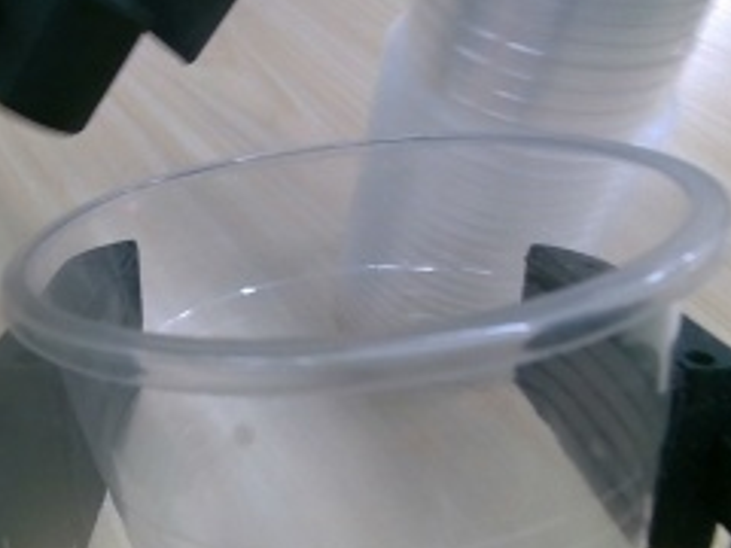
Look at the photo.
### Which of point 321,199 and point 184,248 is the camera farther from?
Point 321,199

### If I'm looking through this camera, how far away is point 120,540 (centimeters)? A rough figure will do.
17 cm

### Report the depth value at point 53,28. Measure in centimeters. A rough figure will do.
8 cm

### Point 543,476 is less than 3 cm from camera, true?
No

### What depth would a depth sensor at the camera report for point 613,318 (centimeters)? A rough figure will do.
7 cm

